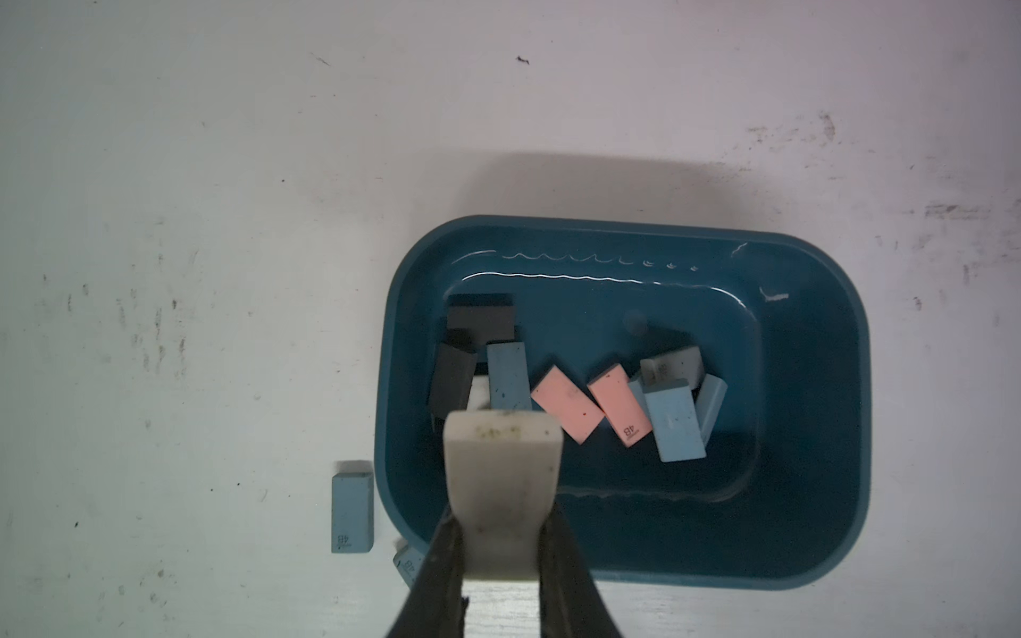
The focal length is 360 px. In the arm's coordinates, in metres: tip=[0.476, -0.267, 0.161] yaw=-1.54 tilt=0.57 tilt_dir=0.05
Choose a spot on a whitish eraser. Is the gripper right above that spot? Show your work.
Whitish eraser: at (501, 458)
Going straight down, the gripper lands at: (505, 517)
Offset right in the image: about -0.001 m
Offset up in the image: about 0.020 m
Image right, in the arm's axes = (cos(yaw), sin(yaw)) = (cos(-1.54), sin(-1.54)) = (0.031, -1.000)
Image up, in the arm's axes = (-sin(yaw), cos(yaw)) = (1.000, 0.031)
Move = offset right * image right + offset up * image up = -0.001 * (0.031, -1.000) + 0.020 * (1.000, 0.031) = (0.020, 0.002) m
Goal = tip + move = (0.476, -0.267) + (0.020, 0.002) = (0.496, -0.265) m
Length of the move = sqrt(0.020^2 + 0.002^2) = 0.02010 m
Lined up (within 0.02 m)? 0.02010 >= 0.02, so no
